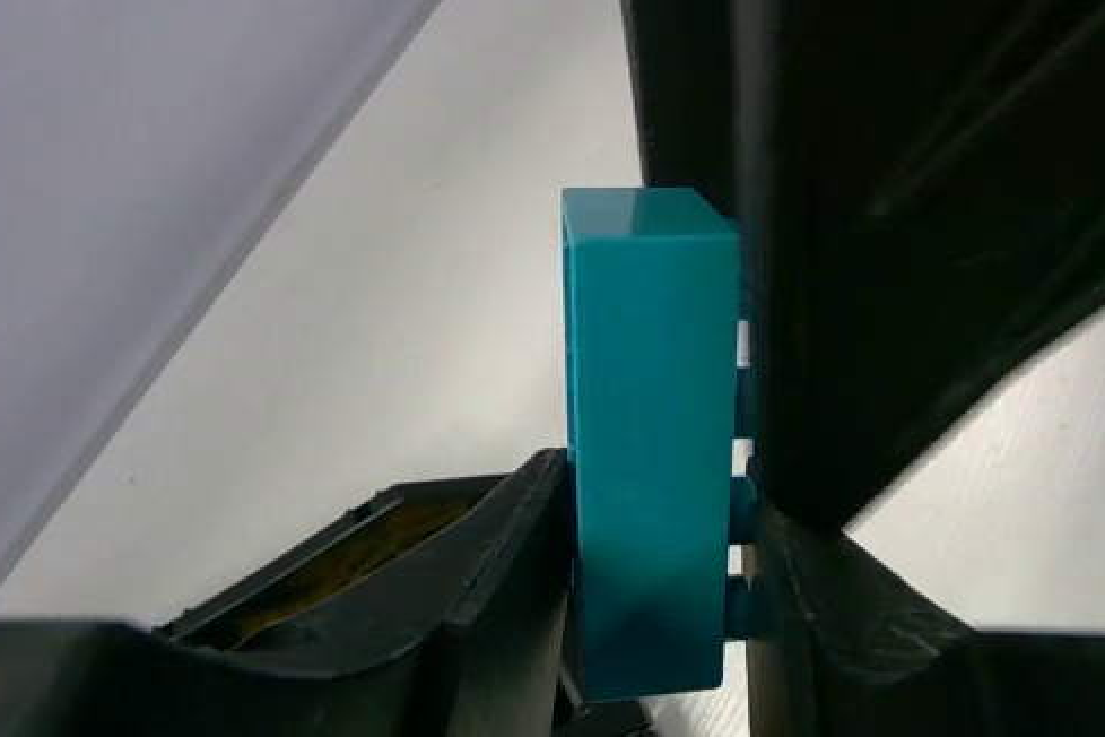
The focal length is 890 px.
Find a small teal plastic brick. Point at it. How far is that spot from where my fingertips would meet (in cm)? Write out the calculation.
Where the fingertips would meet: pixel (652, 474), depth ≈ 14.9 cm
Small teal plastic brick: pixel (651, 256), depth ≈ 9.7 cm
Ahead = object depth - fingertip depth = 9.7 - 14.9 = -5.2 cm
Right of the fingertips ≈ 0.2 cm
Down from the fingertips ≈ -3.0 cm
Straight-line distance = sqrt(ahead^2 + right^2 + down^2) = sqrt((-5.2)^2 + 0.2^2 + (-3.0)^2) = 6.0 cm
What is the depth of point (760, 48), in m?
0.078
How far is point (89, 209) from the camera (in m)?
0.470
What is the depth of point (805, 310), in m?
0.088
